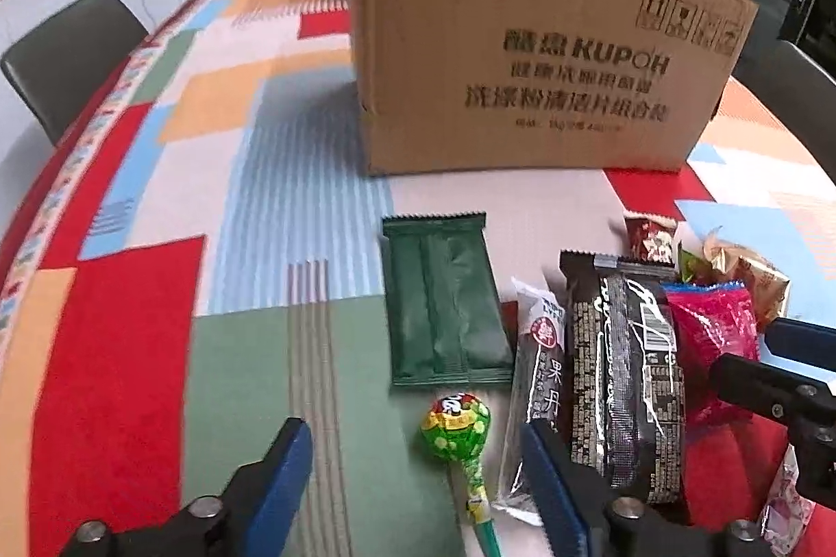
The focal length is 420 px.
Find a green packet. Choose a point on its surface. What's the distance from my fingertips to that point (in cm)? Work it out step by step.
Where the fingertips would meet: pixel (415, 428), depth ≈ 13.1 cm
Green packet: pixel (449, 336), depth ≈ 17.7 cm
Ahead = object depth − fingertip depth = 17.7 − 13.1 = 4.6 cm
Right of the fingertips ≈ 1.4 cm
Down from the fingertips ≈ -2.7 cm
Straight-line distance = √(ahead² + right² + down²) = √(4.6² + 1.4² + (-2.7)²) = 5.5 cm
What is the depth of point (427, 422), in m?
0.148
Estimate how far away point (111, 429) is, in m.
0.154
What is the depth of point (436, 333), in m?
0.177
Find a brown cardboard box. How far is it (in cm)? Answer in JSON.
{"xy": [510, 42], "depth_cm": 16.7}
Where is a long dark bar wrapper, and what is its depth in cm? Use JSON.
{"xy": [620, 336], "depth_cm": 16.6}
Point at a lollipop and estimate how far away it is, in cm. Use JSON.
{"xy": [456, 423], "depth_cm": 14.3}
